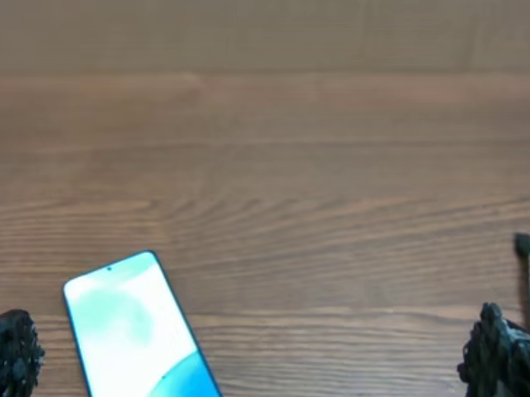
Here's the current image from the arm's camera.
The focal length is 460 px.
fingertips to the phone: Left 7 centimeters, down 18 centimeters, forward 14 centimeters.
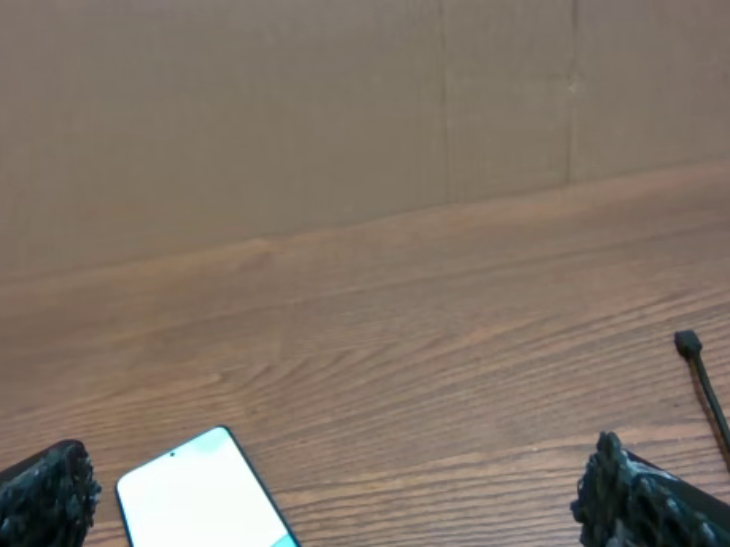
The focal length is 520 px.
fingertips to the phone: Left 8 centimeters, down 17 centimeters, forward 12 centimeters.
